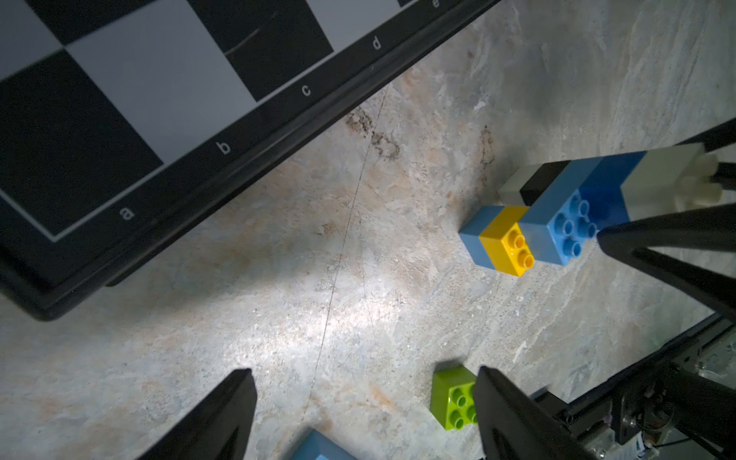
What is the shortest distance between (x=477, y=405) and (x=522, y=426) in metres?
0.029

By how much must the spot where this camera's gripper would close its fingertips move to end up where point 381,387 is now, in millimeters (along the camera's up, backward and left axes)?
(-52, -89, -13)

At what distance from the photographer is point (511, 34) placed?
194mm

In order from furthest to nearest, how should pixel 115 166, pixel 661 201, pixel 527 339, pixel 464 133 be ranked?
pixel 527 339, pixel 464 133, pixel 661 201, pixel 115 166

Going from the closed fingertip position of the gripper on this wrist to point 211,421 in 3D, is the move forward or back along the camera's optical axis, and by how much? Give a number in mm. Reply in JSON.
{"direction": "back", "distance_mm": 25}

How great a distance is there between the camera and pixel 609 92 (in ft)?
0.803

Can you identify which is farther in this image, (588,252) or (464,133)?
(588,252)

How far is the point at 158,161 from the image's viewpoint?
91mm

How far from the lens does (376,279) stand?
0.572ft

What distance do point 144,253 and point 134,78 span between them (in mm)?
56

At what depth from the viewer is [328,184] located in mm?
155

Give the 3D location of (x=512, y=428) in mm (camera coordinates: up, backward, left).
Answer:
(-51, -72, -42)

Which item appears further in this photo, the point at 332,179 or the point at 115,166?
the point at 332,179

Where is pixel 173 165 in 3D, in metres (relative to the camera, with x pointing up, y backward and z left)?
(0.023, -0.093, 0.069)

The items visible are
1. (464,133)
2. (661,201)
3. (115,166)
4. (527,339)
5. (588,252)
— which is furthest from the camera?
(588,252)

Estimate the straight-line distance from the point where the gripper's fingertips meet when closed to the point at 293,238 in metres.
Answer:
0.084

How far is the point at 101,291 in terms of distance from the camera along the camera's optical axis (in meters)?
0.121

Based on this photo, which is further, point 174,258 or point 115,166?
point 174,258

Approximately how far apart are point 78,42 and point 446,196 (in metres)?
0.187

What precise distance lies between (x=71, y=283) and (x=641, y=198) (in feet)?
0.805

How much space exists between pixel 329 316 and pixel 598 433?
14.34 inches

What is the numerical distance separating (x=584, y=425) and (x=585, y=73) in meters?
0.345

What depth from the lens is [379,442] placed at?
0.189 m

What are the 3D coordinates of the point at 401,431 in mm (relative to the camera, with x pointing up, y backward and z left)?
(-140, -196, -29)

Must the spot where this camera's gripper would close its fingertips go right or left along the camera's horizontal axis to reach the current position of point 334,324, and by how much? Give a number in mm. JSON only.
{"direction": "left", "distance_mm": 18}

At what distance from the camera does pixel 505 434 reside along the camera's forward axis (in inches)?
2.99

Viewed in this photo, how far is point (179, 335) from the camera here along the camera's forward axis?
0.135 meters
